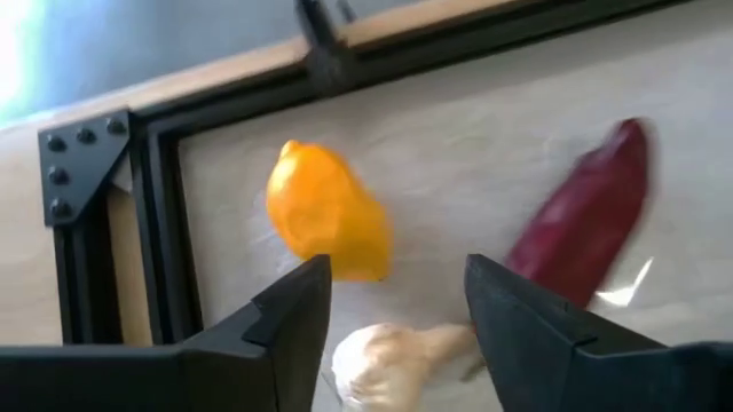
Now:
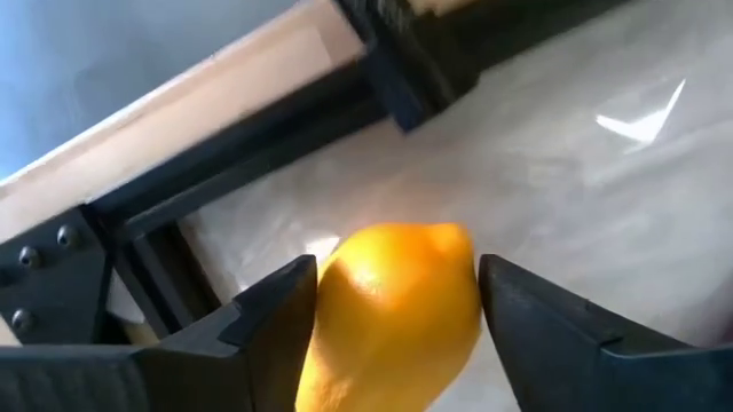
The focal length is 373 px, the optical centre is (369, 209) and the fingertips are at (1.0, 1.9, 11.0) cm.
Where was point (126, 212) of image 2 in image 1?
[152, 118]
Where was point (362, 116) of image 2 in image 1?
[301, 87]
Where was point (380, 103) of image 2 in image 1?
[310, 81]
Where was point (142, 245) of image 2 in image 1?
[153, 141]
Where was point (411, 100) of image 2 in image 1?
[325, 78]
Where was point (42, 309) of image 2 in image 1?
[71, 171]
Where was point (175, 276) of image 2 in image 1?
[164, 167]
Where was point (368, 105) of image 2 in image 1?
[304, 82]
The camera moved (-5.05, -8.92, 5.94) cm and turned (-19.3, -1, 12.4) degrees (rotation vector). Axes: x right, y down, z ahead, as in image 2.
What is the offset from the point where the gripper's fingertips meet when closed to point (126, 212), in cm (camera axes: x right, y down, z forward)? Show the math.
Match in image 1: (152, 118)
Lens distortion: small
Without the rotation = (152, 118) rotated by (19.3, 1, -12.4) degrees = (103, 28)
Disparity in y = 28 − 212 = -184 px
Pixels from centre = 28 − 209 = -181 px
Depth = (focal length × move down − pixels from centre × move ahead) ÷ disparity = (373 × (-8.92) − (-181) × 5.94) ÷ (-184) = (-3327.16 − (-1075.14)) ÷ (-184) = -2252.02 ÷ (-184) = 12.2 cm
Right of the camera = (x − centre x) × depth ÷ focal length = (126 − 369) × 12.2 ÷ 373 = -7.9 cm
Down from the camera = (y − centre y) × depth ÷ focal length = (212 − 209) × 12.2 ÷ 373 = 0.1 cm
From the fingertips = (right, down, depth) − fingertips = (-7.9, 0.1, 12.2) − (1.0, 1.9, 11.0) = (-8.9, -1.8, 1.2) cm
Between the fingers? no
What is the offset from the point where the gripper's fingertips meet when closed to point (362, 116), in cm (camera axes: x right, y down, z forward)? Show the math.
Match in image 1: (301, 87)
Lens distortion: small
Without the rotation = (301, 87) rotated by (19.3, 1, -12.4) degrees = (251, -52)
Disparity in y = -52 − 116 = -168 px
Pixels from centre = -52 − 209 = -261 px
Depth = (focal length × move down − pixels from centre × move ahead) ÷ disparity = (373 × (-8.92) − (-261) × 5.94) ÷ (-168) = (-3327.16 − (-1550.34)) ÷ (-168) = -1776.82 ÷ (-168) = 10.6 cm
Right of the camera = (x − centre x) × depth ÷ focal length = (362 − 369) × 10.6 ÷ 373 = -0.2 cm
Down from the camera = (y − centre y) × depth ÷ focal length = (116 − 209) × 10.6 ÷ 373 = -2.6 cm
From the fingertips = (right, down, depth) − fingertips = (-0.2, -2.6, 10.6) − (1.0, 1.9, 11.0) = (-1.2, -4.5, -0.4) cm
Between the fingers? no
